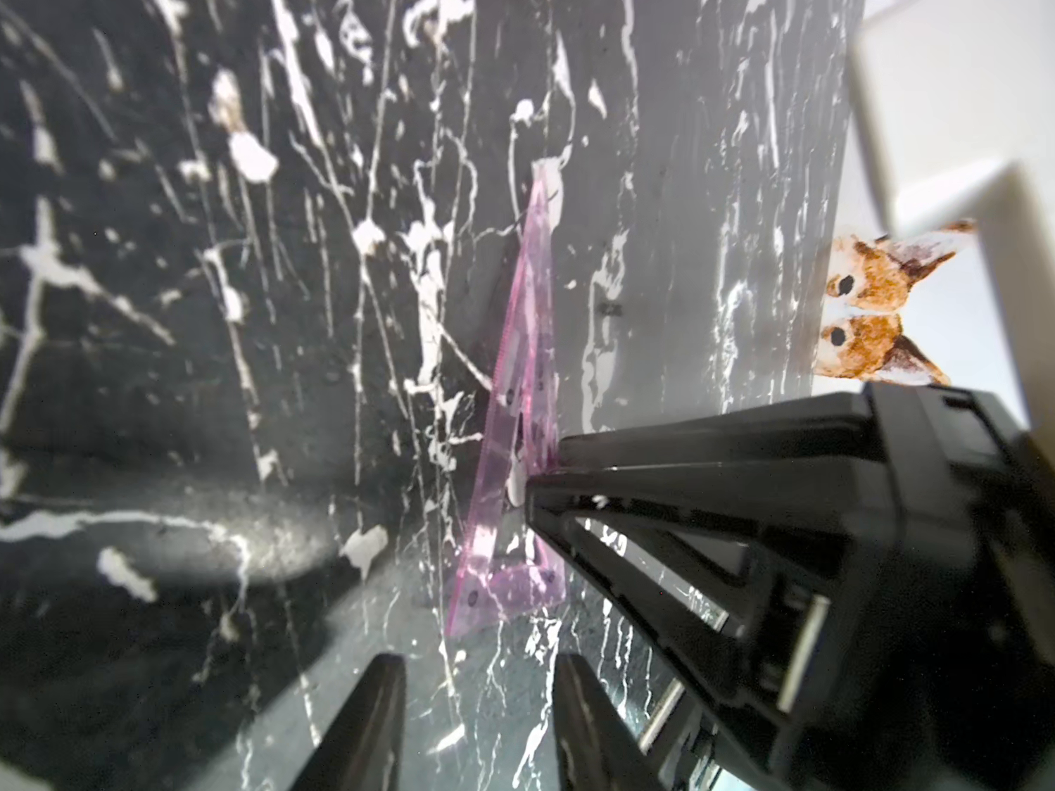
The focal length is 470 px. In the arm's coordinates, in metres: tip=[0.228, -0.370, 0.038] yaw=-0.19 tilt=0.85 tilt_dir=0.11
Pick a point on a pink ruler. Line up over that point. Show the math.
Pink ruler: at (510, 573)
Where the gripper would land: (398, 617)
Gap right in the picture ≈ 0.040 m
Gap up in the picture ≈ -0.008 m (as if seen from straight overhead; perspective puts the point's pixel above the landing spot)
Picture right, in the arm's axes = (cos(yaw), sin(yaw)) = (cos(-0.19), sin(-0.19)) = (0.982, -0.189)
Picture up, in the arm's axes = (-sin(yaw), cos(yaw)) = (0.189, 0.982)
Move = gap right × picture right + gap up × picture up = 0.040 × (0.982, -0.189) + (-0.008) × (0.189, 0.982) = (0.038, -0.015) m
Target = tip + move = (0.228, -0.370) + (0.038, -0.015) = (0.266, -0.385) m
Distance to move = √(0.038² + (-0.015)²) = 0.041 m
Already lined up (within 0.02 m)? 0.041 ≥ 0.02, so no
